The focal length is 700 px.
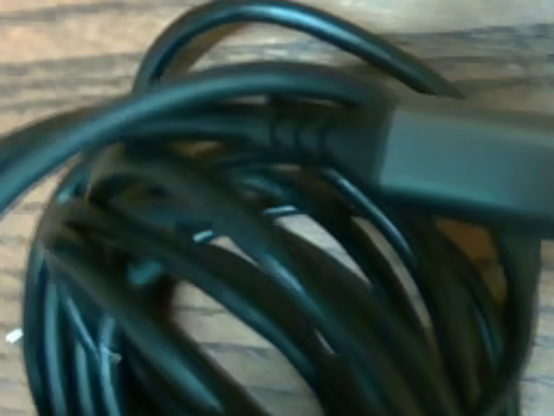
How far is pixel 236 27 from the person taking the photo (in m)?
0.138

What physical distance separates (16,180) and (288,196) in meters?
0.044

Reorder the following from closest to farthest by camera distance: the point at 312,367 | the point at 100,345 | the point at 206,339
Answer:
the point at 312,367 → the point at 100,345 → the point at 206,339

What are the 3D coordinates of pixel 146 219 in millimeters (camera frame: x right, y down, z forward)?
(-21, 2, 114)

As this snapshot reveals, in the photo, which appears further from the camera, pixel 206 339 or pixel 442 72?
pixel 206 339

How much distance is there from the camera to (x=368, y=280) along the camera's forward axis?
0.119 metres

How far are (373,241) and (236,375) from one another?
0.153 ft

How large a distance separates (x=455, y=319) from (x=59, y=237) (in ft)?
0.218

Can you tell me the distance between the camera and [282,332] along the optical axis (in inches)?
4.02

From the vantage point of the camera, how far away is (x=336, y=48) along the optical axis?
5.22 inches

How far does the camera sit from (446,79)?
127mm

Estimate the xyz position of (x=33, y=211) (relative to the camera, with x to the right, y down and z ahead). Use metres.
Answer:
(-0.053, 0.001, 0.158)

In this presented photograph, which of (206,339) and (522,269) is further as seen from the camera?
(206,339)

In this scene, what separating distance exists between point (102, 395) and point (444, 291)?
65mm

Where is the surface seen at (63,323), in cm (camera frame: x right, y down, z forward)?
(-3.9, 2.1, 13.0)

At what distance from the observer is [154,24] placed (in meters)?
0.144

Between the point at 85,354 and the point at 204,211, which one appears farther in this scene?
the point at 85,354

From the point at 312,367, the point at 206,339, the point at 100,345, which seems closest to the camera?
the point at 312,367

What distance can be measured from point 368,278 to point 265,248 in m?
0.024

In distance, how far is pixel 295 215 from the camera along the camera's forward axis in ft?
0.408

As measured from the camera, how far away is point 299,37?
5.29 inches

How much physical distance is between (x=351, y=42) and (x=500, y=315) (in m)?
0.055

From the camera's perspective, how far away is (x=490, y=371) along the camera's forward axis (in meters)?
0.119
